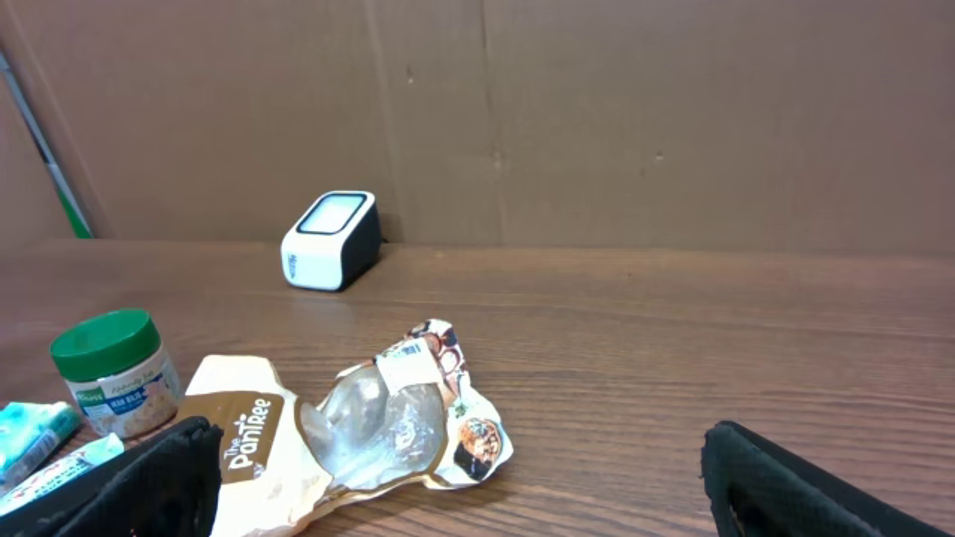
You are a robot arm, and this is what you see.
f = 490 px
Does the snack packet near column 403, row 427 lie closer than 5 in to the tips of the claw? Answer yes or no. No
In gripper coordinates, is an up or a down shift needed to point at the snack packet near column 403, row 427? down
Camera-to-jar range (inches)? 13.8
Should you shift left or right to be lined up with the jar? left
